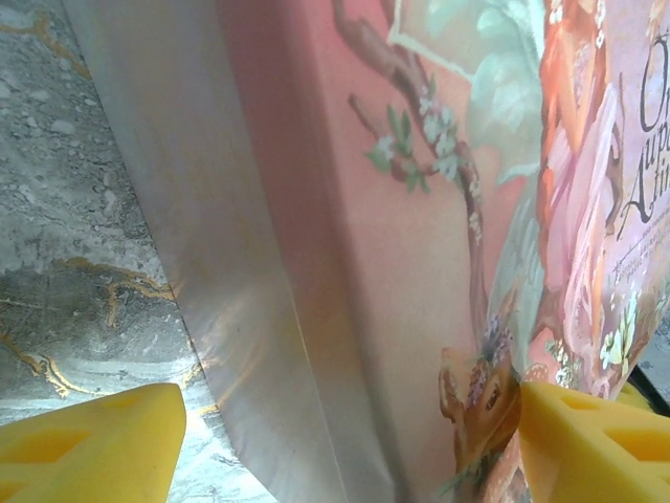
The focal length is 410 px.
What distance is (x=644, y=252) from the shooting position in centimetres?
14.1

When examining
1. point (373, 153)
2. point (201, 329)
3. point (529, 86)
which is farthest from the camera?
point (201, 329)

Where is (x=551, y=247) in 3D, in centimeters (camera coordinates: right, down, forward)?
(4.6, -0.1, 8.9)

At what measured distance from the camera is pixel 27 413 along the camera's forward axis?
3.95 inches

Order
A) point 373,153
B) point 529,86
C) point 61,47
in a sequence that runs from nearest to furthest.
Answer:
point 373,153 → point 529,86 → point 61,47

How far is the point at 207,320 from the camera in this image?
105 mm

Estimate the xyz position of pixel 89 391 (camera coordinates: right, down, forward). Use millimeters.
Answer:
(-67, 37, 109)

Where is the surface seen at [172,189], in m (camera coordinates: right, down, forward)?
(-0.037, -0.014, 0.089)

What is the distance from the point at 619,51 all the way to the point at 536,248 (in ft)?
0.181

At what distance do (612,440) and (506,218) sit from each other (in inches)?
1.56

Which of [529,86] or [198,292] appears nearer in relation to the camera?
[529,86]

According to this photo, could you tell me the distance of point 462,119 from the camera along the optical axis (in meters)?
0.061

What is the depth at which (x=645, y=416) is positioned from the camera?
0.072 m

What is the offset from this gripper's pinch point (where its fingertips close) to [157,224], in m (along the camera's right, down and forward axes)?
(-0.049, -0.042, 0.013)

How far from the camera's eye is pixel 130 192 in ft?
0.354

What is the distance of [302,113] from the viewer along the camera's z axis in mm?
47

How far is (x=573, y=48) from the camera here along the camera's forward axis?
0.080m

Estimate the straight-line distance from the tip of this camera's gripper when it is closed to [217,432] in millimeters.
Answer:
67

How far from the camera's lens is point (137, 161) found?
3.87 inches

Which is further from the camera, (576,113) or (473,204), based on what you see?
(576,113)

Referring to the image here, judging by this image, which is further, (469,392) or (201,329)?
(201,329)

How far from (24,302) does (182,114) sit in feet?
0.213

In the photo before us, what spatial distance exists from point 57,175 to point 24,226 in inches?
0.54

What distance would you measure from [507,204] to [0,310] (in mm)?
112

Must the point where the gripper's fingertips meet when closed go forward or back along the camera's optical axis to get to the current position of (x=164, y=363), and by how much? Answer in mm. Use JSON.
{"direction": "forward", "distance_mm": 29}

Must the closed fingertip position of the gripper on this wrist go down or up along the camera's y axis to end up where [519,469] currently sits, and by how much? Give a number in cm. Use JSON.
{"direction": "down", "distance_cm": 1.7}
